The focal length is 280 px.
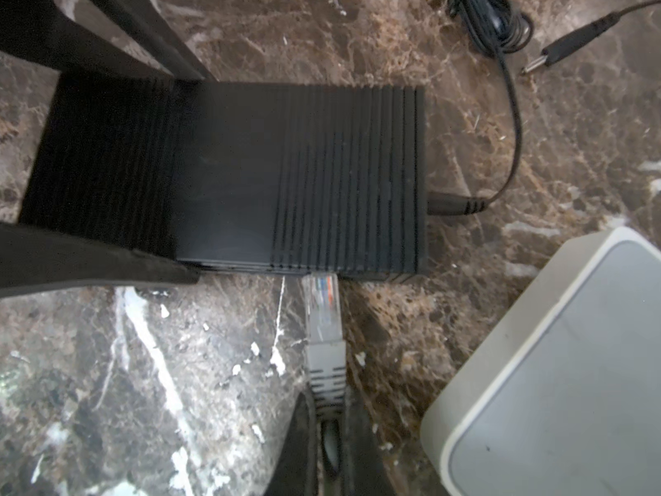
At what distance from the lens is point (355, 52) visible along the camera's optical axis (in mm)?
135

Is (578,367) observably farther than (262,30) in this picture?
No

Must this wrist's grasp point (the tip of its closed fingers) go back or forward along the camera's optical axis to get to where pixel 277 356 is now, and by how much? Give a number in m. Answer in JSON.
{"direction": "forward", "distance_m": 0.019}

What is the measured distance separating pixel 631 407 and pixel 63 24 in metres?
0.234

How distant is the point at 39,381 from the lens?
0.379 feet

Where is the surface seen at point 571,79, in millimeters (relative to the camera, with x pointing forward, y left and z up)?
(131, -114, 75)

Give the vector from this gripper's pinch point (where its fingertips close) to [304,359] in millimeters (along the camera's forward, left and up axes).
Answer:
(19, 9, 7)

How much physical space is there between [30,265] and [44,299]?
8.4 centimetres

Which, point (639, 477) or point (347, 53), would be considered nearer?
point (639, 477)

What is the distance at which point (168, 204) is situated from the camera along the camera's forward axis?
0.097 metres

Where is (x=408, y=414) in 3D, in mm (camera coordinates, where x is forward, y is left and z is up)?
(110, -30, -61)

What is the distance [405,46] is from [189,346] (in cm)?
16.3

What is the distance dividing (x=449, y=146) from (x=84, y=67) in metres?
0.152

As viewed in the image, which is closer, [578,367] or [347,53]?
[578,367]

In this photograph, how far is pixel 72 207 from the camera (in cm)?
9.8

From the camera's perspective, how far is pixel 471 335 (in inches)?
4.48

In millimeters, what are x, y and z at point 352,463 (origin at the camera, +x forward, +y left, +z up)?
(65, -5, -47)

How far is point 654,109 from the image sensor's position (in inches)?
5.02

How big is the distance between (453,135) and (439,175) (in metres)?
0.020

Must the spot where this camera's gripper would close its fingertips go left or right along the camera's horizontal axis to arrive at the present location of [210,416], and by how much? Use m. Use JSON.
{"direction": "left", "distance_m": 0.047}

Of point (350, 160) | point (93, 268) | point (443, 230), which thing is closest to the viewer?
point (93, 268)

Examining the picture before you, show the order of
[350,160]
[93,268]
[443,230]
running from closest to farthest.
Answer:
[93,268] → [350,160] → [443,230]

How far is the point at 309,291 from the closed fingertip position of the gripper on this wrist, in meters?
0.036

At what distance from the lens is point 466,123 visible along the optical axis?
128 millimetres

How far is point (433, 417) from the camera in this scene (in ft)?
0.340

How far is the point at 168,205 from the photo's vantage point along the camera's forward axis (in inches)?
3.80

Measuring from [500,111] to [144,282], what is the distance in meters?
0.159
